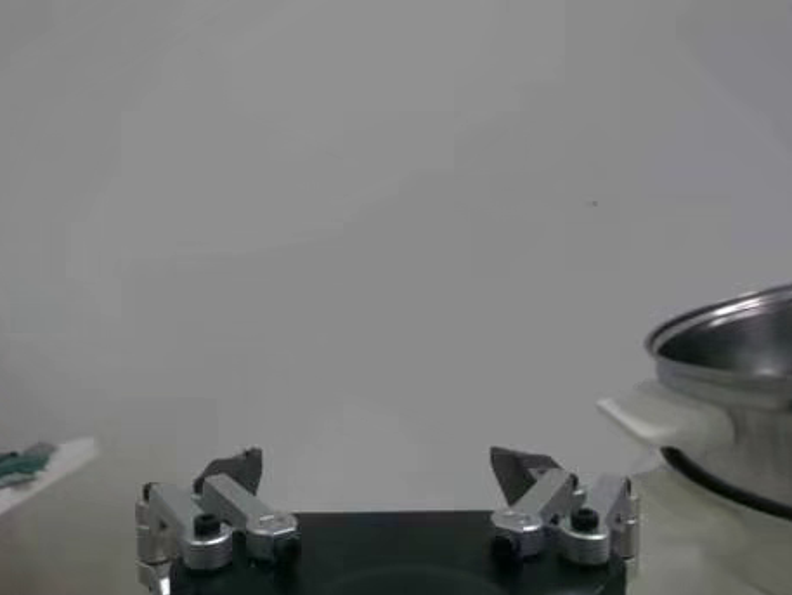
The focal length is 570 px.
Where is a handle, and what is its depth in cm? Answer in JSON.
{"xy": [668, 420], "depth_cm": 31.5}
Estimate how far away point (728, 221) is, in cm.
59.1
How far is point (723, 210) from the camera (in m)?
0.591
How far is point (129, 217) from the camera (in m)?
0.691
